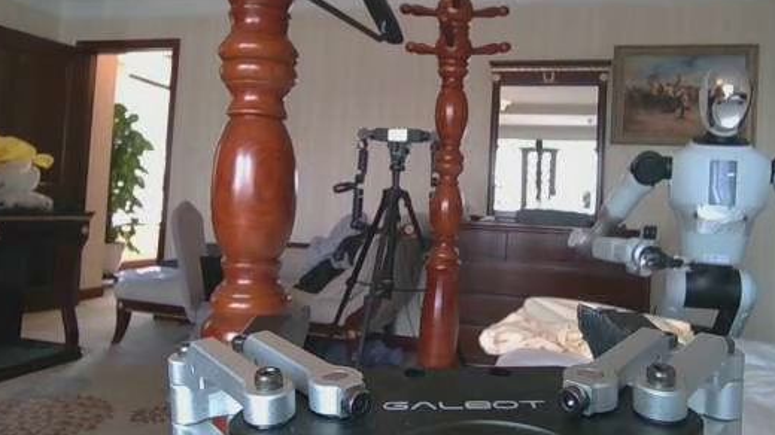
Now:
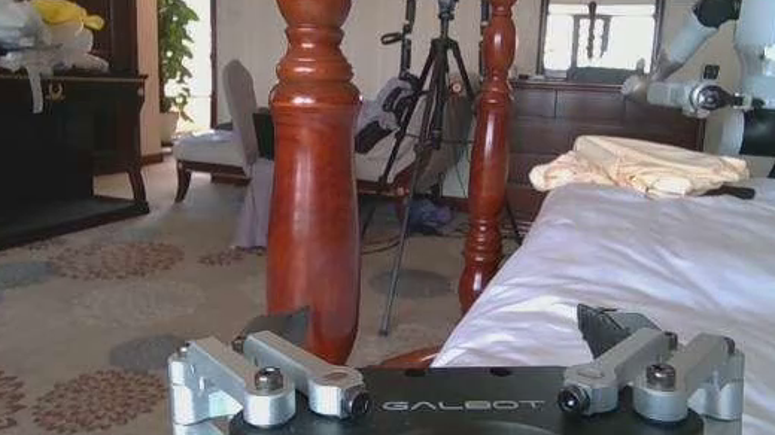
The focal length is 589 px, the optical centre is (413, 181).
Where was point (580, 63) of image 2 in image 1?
[529, 200]
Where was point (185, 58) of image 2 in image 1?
[137, 188]
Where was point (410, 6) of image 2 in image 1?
[362, 157]
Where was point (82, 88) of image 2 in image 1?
[22, 228]
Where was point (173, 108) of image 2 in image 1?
[119, 238]
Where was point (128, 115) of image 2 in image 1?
[69, 254]
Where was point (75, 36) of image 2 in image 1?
[21, 175]
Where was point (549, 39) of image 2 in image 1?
[498, 174]
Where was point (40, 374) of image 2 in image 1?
out of view
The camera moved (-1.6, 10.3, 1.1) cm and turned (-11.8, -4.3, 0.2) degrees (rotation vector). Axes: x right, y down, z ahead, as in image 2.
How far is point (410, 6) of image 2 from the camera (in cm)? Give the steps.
In image 1: (362, 157)
Lens distortion: small
Corrected for the turn = (362, 157) rotated by (11.8, 4.3, -0.2) degrees = (405, 33)
Parallax in y = 33 - 6 = 27 px
Pixels from centre = 33 - 181 = -148 px
Depth = (focal length * move down - pixels from centre * move ahead) / parallax = (589 * 10.3 - (-148) * 1.1) / 27 = (6066.7 - (-162.8)) / 27 = 6229.5 / 27 = 230.7 cm
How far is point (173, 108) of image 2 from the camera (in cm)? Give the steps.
In image 1: (119, 238)
Lens distortion: small
Corrected for the turn = (119, 238) rotated by (11.8, 4.3, -0.2) degrees = (172, 117)
Parallax in y = 117 - 108 = 9 px, too small to triangulate
Estimated depth ≈ 545.6 cm
